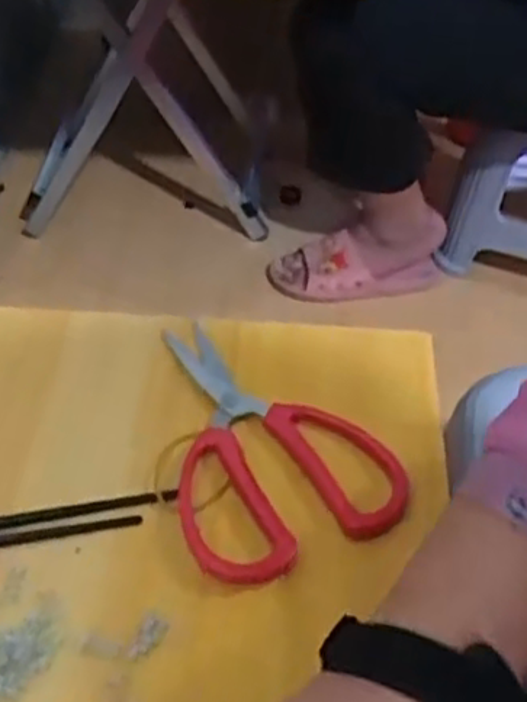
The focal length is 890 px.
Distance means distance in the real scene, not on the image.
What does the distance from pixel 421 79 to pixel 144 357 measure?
709mm

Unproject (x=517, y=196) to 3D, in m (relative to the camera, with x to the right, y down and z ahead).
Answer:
(0.446, -0.273, 1.569)

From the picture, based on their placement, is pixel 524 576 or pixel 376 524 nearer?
pixel 524 576

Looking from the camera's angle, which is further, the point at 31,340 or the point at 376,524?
the point at 31,340

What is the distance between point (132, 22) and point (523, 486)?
0.953 metres

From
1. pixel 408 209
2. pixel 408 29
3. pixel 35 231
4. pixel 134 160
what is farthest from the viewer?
pixel 134 160

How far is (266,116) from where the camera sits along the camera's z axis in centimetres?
147.8

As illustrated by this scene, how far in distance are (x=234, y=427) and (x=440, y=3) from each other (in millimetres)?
671

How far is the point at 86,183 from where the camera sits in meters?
1.428

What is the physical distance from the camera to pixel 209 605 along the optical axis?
1.338ft

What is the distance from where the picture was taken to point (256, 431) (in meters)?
0.469

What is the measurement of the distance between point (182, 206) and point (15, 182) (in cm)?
28.2

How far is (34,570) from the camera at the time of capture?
0.411 m

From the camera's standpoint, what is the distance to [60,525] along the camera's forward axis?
1.399ft

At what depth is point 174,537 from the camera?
42.7 centimetres

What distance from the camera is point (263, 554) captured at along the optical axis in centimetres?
41.1

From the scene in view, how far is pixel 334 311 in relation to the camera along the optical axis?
4.292 feet

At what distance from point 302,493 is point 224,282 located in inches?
36.84

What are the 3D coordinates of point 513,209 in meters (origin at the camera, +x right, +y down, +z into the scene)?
(0.450, -0.256, 1.611)

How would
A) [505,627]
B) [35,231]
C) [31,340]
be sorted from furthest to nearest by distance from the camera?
[35,231] > [31,340] > [505,627]

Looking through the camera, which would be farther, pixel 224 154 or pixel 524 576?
pixel 224 154

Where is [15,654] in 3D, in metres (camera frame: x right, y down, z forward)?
(-0.103, 0.124, 0.381)

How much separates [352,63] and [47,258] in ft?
1.847
